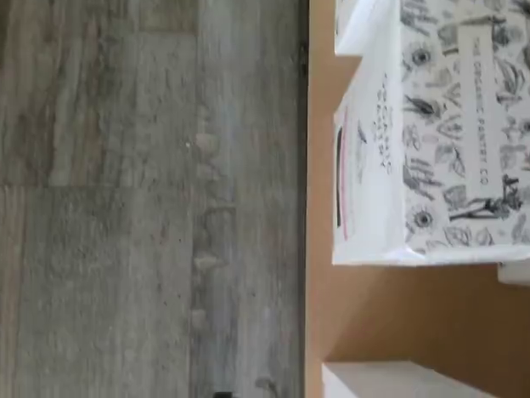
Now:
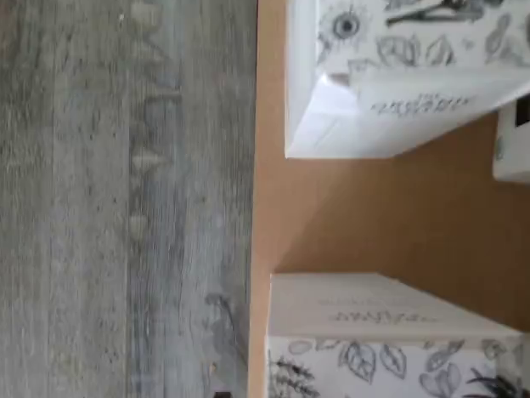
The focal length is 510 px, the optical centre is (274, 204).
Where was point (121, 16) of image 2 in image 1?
[188, 144]
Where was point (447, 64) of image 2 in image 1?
[489, 245]
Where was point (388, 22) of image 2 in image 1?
[450, 218]
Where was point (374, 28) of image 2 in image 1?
[442, 221]
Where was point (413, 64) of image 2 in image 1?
[468, 244]
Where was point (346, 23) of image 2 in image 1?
[424, 217]
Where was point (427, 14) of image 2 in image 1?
[474, 213]
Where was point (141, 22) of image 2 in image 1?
[203, 149]
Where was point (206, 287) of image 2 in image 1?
[256, 372]
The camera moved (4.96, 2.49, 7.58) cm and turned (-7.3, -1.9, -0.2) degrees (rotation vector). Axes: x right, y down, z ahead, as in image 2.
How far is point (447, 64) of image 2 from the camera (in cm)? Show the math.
Same point in image 1: (489, 245)
Lens distortion: small
Corrected for the turn = (489, 245) rotated by (7.3, 1.9, 0.2) degrees = (509, 181)
Shift in y = 181 - 64 = 117 px
Pixels from centre = 181 - 204 = -23 px
Depth = (focal length · move down - pixels from centre · move ahead) / shift = (510 · 2.49 - (-23) · 7.58) / 117 = (1269.9 - (-174.34)) / 117 = 1444.24 / 117 = 12.3 cm
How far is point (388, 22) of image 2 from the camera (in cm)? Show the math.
Same point in image 1: (450, 218)
Lens distortion: small
Corrected for the turn = (450, 218) rotated by (7.3, 1.9, 0.2) degrees = (470, 153)
Shift in y = 153 - 22 = 131 px
Pixels from centre = 153 - 204 = -51 px
Depth = (focal length · move down - pixels from centre · move ahead) / shift = (510 · 2.49 - (-51) · 7.58) / 131 = (1269.9 - (-386.58)) / 131 = 1656.48 / 131 = 12.6 cm
